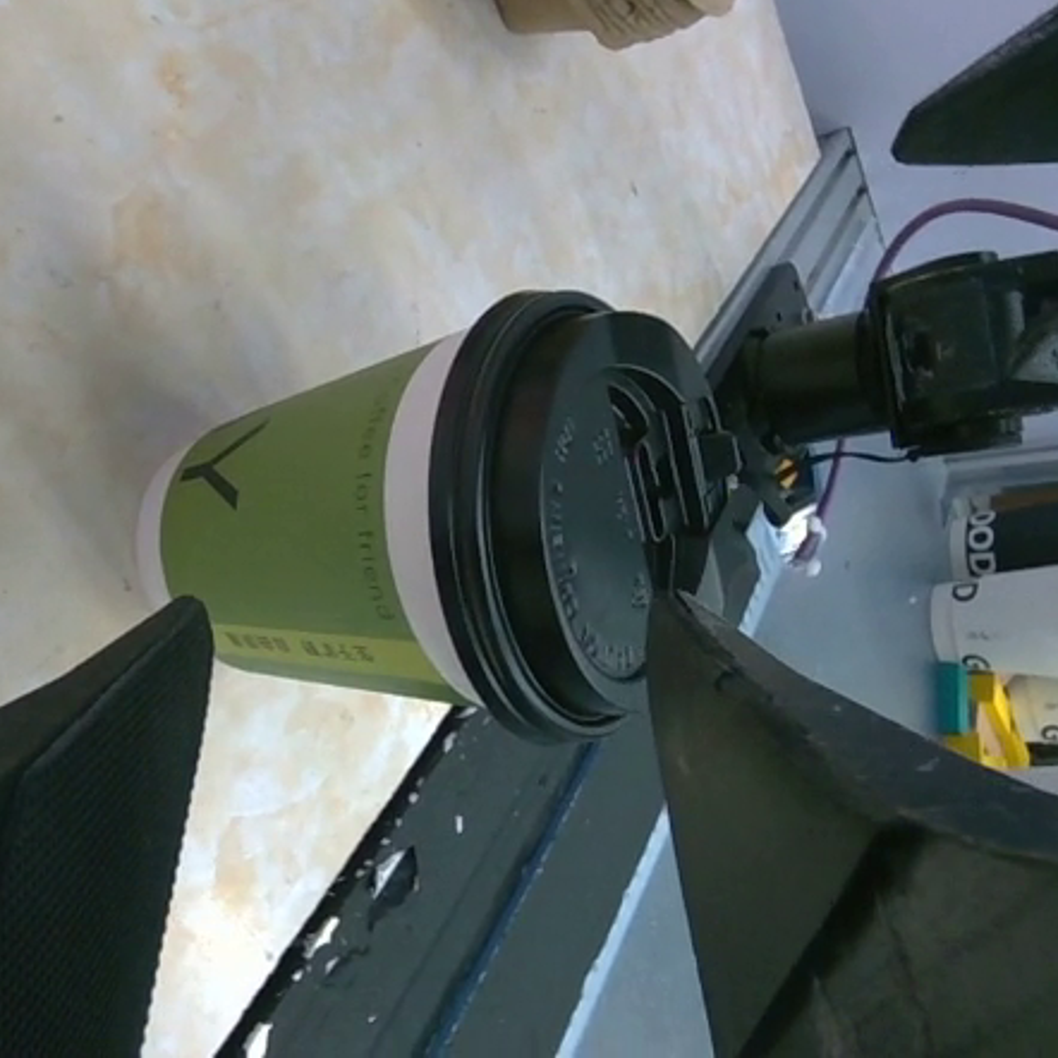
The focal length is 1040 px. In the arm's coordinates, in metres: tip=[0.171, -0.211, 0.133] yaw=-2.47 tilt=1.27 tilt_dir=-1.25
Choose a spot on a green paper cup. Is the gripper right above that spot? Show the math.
Green paper cup: pixel (379, 520)
Spot straight below the gripper: (13, 658)
Offset right in the image ≈ 0.020 m
Offset up in the image ≈ 0.021 m
Image right, in the arm's axes = (cos(yaw), sin(yaw)) = (cos(-2.47), sin(-2.47)) = (-0.783, -0.622)
Image up, in the arm's axes = (-sin(yaw), cos(yaw)) = (0.622, -0.783)
Move = offset right × image right + offset up × image up = 0.020 × (-0.783, -0.622) + 0.021 × (0.622, -0.783) = (-0.003, -0.029) m
New position = tip + move = (0.171, -0.211) + (-0.003, -0.029) = (0.168, -0.240) m
Distance to move = √((-0.003)² + (-0.029)²) = 0.029 m
Lined up (within 0.02 m)? 0.029 ≥ 0.02, so no
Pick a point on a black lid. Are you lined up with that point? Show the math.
Black lid: pixel (578, 381)
Spot straight below the gripper: (13, 658)
Offset right in the image ≈ 0.039 m
Offset up in the image ≈ 0.046 m
Image right, in the arm's axes = (cos(yaw), sin(yaw)) = (cos(-2.47), sin(-2.47)) = (-0.783, -0.622)
Image up, in the arm's axes = (-sin(yaw), cos(yaw)) = (0.622, -0.783)
Move = offset right × image right + offset up × image up = 0.039 × (-0.783, -0.622) + 0.046 × (0.622, -0.783) = (-0.002, -0.060) m
New position = tip + move = (0.171, -0.211) + (-0.002, -0.060) = (0.169, -0.271) m
Distance to move = √((-0.002)² + (-0.060)²) = 0.060 m
Lined up (within 0.02 m)? 0.060 ≥ 0.02, so no
